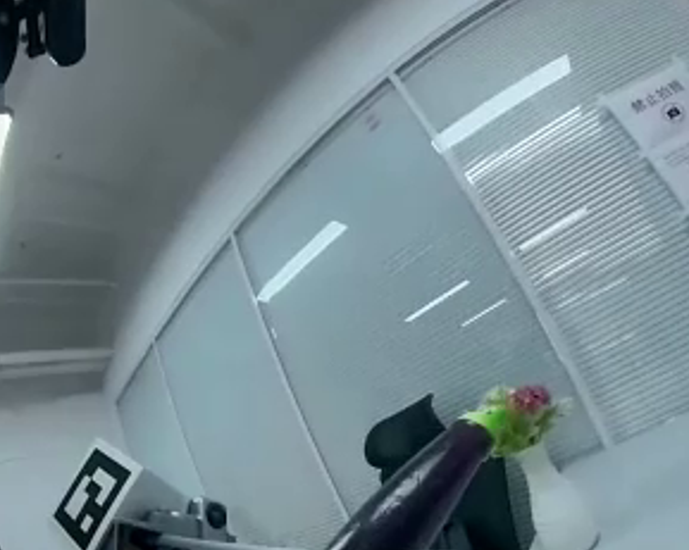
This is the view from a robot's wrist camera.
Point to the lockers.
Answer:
The camera can't see the lockers from here.
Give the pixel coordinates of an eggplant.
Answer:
x=416, y=479
